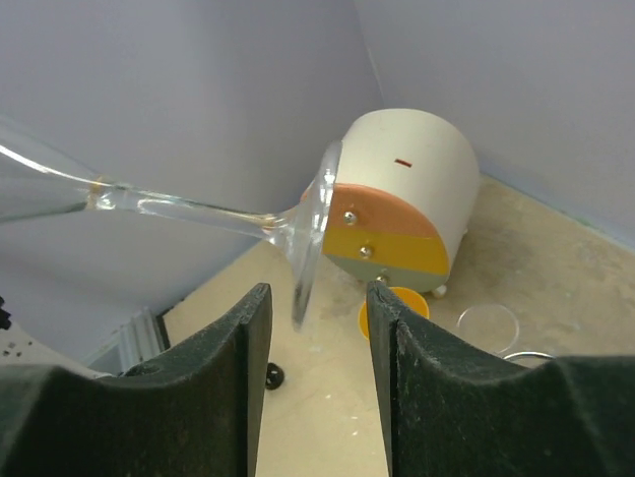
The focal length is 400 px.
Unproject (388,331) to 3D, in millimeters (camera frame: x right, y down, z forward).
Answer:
(17, 22, 96)

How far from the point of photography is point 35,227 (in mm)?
718

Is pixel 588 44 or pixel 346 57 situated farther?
pixel 346 57

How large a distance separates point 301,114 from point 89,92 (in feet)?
1.311

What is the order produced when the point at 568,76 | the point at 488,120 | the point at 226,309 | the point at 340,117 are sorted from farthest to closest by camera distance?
1. the point at 340,117
2. the point at 226,309
3. the point at 488,120
4. the point at 568,76

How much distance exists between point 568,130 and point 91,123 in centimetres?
75.5

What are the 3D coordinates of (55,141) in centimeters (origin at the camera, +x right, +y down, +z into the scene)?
(-44.1, -16.2, 66.9)

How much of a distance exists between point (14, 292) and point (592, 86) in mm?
1002

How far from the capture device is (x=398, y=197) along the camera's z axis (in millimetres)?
489

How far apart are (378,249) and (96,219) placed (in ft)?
1.802

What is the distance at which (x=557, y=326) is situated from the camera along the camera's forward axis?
540 mm

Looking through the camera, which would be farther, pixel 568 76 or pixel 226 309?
pixel 226 309

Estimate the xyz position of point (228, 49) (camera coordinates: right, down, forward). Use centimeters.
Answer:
(-16.3, -34.5, 73.0)

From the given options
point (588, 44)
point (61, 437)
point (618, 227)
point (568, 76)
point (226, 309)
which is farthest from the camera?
point (226, 309)

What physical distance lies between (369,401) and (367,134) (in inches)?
15.32

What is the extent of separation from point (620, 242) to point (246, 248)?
0.734m

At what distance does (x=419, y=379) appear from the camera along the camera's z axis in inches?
2.61

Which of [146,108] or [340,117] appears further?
[340,117]

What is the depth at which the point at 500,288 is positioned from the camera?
0.611 m

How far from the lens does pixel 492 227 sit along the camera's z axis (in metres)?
0.689

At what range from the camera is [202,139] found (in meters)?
0.789

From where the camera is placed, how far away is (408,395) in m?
0.075

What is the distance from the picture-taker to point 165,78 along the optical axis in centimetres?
70.3
